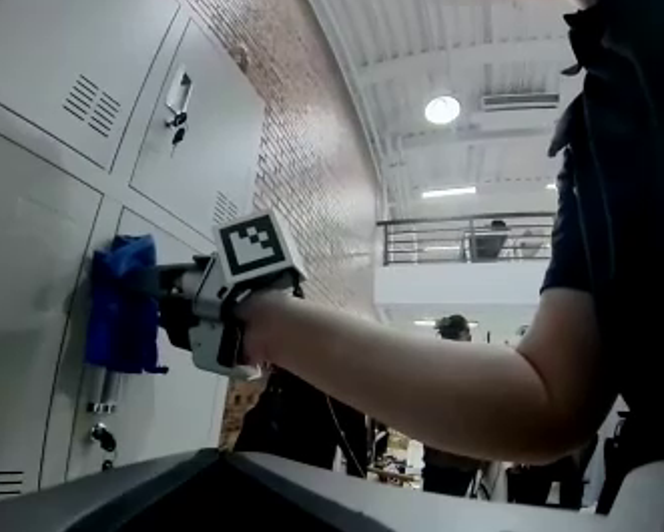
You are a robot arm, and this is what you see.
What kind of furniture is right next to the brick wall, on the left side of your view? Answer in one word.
Lockers
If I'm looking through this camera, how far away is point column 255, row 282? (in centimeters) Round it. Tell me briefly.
Looks like 27 centimetres.
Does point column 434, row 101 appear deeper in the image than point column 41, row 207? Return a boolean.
True
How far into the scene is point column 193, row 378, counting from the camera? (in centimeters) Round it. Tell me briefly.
Around 41 centimetres.
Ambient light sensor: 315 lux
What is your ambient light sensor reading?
It reads 315 lux.
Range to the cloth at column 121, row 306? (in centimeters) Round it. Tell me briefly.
Maybe 26 centimetres.
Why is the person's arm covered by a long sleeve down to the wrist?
It isn't; the forearm is bare.
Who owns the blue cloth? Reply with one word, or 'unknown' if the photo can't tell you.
Unknown
